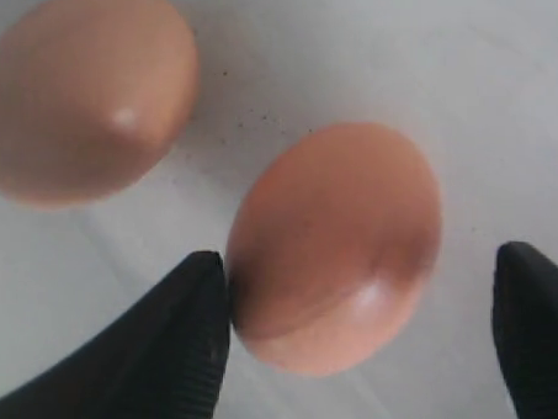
Operator: Along the gripper's pointing direction, would the corner egg at x=83, y=91 lie beyond a 0.009 metres advance?
Robot: Yes
Operator: Which side of the fingers is the corner egg at x=83, y=91 on, and how far over?
Robot: Left: 0.058 metres
Operator: Using the camera on my hand, how far up or down is the corner egg at x=83, y=91 from where I point?
Robot: Up: 0.035 metres
